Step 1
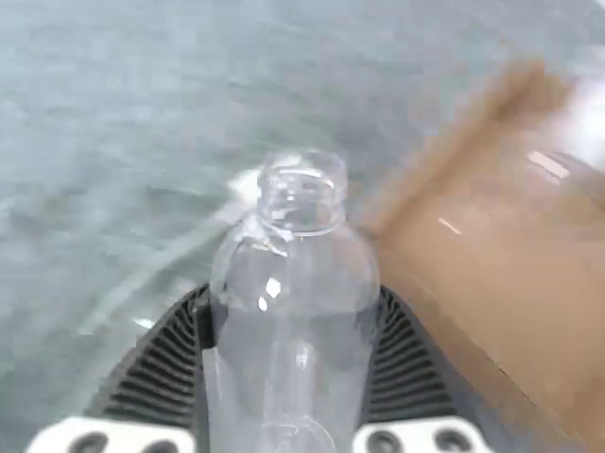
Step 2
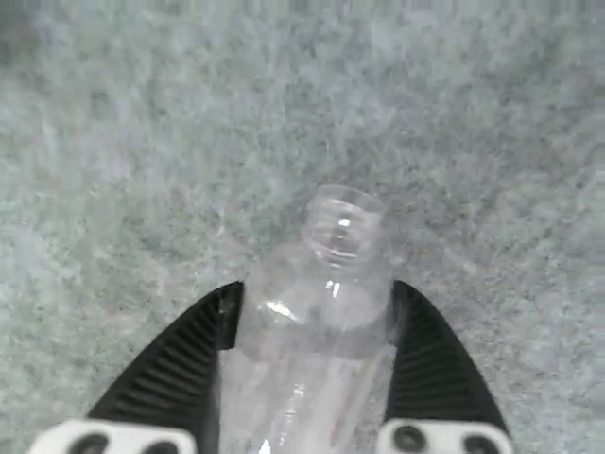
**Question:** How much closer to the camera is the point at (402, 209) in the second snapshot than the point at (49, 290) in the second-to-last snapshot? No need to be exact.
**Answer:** 10 centimeters.

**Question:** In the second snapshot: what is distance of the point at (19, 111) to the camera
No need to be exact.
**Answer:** 12 centimeters.

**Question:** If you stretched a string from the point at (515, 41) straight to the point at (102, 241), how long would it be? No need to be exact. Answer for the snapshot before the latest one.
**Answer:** 31 centimeters.

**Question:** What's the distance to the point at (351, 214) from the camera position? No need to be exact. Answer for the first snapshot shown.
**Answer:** 26 centimeters.

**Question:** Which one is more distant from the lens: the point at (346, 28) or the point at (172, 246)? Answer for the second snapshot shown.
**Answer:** The point at (172, 246).

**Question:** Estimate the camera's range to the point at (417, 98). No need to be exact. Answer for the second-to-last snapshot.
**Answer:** 29 centimeters.

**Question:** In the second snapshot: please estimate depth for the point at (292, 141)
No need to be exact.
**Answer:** 12 centimeters.

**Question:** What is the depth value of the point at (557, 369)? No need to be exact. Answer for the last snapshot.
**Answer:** 15 centimeters.

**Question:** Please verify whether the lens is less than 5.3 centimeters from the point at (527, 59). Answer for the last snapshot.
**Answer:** No.

